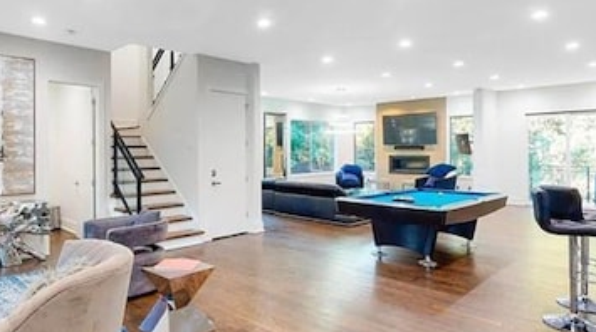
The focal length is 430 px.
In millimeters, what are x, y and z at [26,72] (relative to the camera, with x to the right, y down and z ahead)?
(-3641, -1248, 5263)

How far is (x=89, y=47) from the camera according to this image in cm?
593

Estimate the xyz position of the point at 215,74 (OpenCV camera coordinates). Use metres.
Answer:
(-1.37, -1.49, 6.87)

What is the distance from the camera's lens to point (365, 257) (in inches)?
232

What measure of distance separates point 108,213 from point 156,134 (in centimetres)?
190

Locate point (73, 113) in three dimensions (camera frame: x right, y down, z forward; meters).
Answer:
(-3.80, -0.89, 6.75)

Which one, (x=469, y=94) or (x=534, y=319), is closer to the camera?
(x=534, y=319)

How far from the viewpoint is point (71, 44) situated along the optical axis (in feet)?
18.7

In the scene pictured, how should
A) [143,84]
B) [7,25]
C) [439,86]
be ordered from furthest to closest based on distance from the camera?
[439,86] → [143,84] → [7,25]

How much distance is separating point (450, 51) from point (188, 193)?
15.6 feet

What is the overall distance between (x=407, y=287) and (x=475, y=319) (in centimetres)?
88

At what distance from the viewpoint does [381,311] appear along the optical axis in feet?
13.1

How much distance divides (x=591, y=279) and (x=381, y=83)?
20.2 ft

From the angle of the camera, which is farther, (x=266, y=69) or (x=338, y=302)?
(x=266, y=69)

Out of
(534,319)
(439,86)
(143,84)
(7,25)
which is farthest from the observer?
(439,86)

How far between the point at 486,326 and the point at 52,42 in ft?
19.7

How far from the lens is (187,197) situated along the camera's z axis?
682cm

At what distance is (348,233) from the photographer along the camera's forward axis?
7462mm

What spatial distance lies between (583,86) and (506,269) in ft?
24.0

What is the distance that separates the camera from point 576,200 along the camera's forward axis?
14.2ft

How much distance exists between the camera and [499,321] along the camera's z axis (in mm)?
3877

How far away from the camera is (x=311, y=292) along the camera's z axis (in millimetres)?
4398

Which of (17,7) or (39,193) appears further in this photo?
(39,193)
